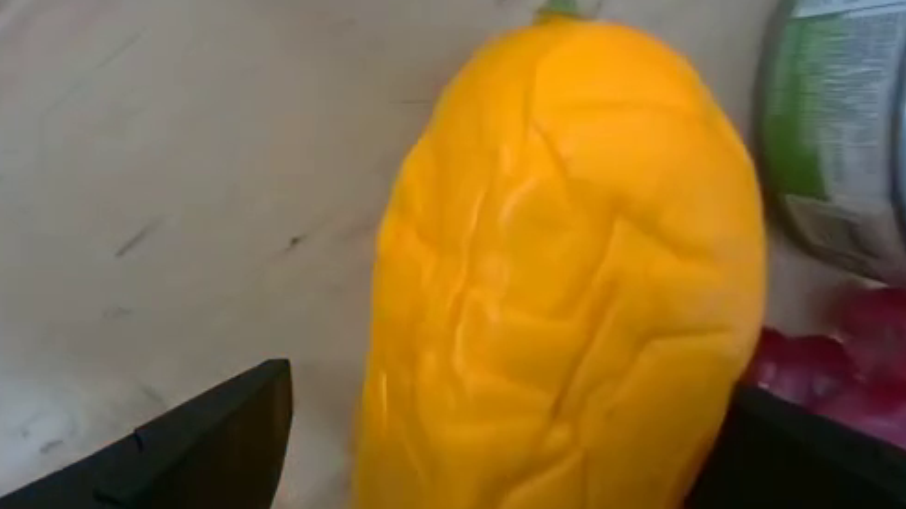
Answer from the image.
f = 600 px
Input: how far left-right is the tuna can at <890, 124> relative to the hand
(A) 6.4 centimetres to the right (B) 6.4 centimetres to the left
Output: (A) 6.4 centimetres to the right
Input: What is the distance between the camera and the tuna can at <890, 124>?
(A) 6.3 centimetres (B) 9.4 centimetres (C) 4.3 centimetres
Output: (B) 9.4 centimetres
